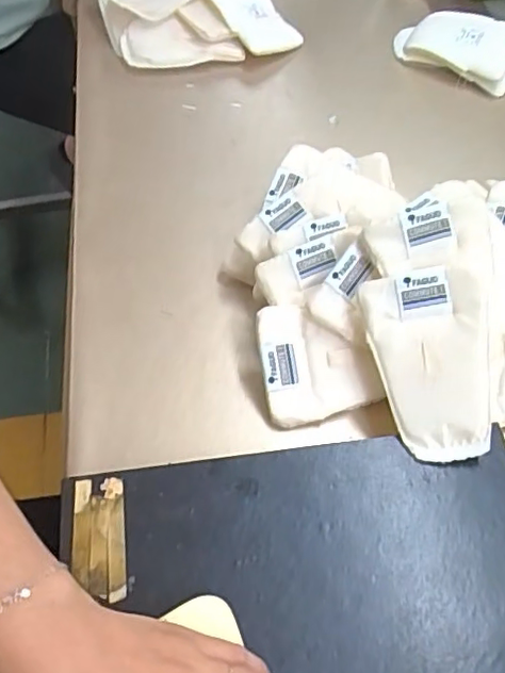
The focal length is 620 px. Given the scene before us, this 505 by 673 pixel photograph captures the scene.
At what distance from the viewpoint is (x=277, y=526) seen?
0.394 meters

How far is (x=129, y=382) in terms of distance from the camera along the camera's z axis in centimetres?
47.6

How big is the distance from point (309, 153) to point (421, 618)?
0.380 metres

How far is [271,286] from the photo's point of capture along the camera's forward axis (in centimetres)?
47.0

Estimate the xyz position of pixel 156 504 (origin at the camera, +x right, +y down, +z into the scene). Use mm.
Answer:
(-62, 108, 401)

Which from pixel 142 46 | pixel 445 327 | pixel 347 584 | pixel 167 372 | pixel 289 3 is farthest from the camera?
pixel 289 3

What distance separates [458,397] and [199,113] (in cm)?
41.8

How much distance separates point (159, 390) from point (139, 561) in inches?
5.35

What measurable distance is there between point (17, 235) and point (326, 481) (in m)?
1.229

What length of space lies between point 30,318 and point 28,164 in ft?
1.263

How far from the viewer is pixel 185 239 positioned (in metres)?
0.562

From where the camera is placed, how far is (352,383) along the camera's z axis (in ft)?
1.499

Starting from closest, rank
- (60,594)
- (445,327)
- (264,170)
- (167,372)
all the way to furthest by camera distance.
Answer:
(60,594) < (445,327) < (167,372) < (264,170)

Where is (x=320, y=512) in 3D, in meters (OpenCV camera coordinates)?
(0.044, 0.115, 0.400)

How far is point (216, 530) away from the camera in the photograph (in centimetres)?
38.8

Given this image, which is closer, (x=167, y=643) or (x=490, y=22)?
(x=167, y=643)

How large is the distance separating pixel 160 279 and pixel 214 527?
23.3 centimetres

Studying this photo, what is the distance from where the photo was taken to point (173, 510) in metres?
0.398

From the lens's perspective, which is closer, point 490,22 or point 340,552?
point 340,552

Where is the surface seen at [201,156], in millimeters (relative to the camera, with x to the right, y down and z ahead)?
(-50, -179, 618)

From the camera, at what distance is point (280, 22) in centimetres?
72.8

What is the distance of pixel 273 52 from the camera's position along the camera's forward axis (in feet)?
2.383

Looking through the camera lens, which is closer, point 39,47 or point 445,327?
point 445,327
